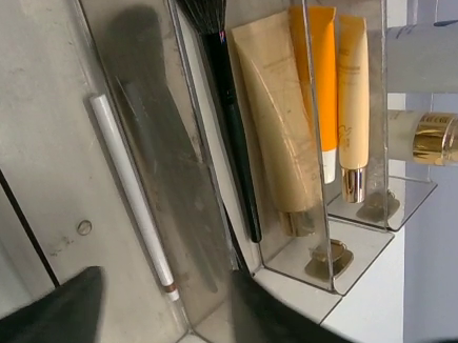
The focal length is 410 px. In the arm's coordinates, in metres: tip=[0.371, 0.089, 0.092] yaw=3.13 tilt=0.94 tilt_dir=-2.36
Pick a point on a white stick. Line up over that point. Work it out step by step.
White stick: at (99, 101)
Going straight down, the gripper lands at: (68, 235)
Offset right in the image ≈ 0.017 m
Offset up in the image ≈ 0.062 m
Image right, in the arm's axes = (cos(yaw), sin(yaw)) = (cos(3.13), sin(3.13)) = (-1.000, 0.012)
Image up, in the arm's axes = (-sin(yaw), cos(yaw)) = (-0.012, -1.000)
Move = offset right × image right + offset up × image up = 0.017 × (-1.000, 0.012) + 0.062 × (-0.012, -1.000) = (-0.018, -0.062) m
New position = tip + move = (0.371, 0.089) + (-0.018, -0.062) = (0.353, 0.027) m
Distance to move = √((-0.018)² + (-0.062)²) = 0.065 m
Lined up to begin with (within 0.02 m)? 0.065 ≥ 0.02, so no
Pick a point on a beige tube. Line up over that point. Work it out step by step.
Beige tube: at (352, 57)
Going straight down, the gripper lands at: (68, 235)
Offset right in the image ≈ 0.162 m
Offset up in the image ≈ 0.091 m
Image right, in the arm's axes = (cos(yaw), sin(yaw)) = (cos(3.13), sin(3.13)) = (-1.000, 0.012)
Image up, in the arm's axes = (-sin(yaw), cos(yaw)) = (-0.012, -1.000)
Move = offset right × image right + offset up × image up = 0.162 × (-1.000, 0.012) + 0.091 × (-0.012, -1.000) = (-0.163, -0.089) m
New position = tip + move = (0.371, 0.089) + (-0.163, -0.089) = (0.208, 0.000) m
Distance to move = √((-0.163)² + (-0.089)²) = 0.186 m
Lined up to begin with (within 0.02 m)? 0.186 ≥ 0.02, so no
